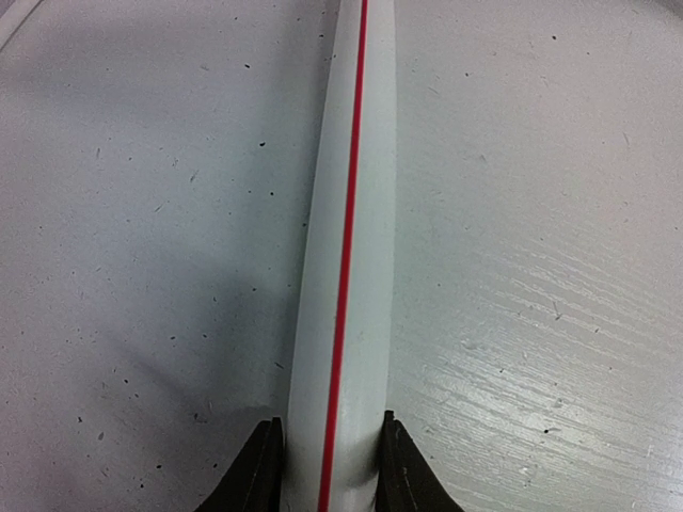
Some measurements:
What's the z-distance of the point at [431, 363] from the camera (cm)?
10.2
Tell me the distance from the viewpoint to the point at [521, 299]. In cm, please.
10.5
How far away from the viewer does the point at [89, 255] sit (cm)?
12.7
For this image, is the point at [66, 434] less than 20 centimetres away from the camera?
yes
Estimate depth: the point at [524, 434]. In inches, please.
3.6
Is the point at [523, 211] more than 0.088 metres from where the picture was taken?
yes
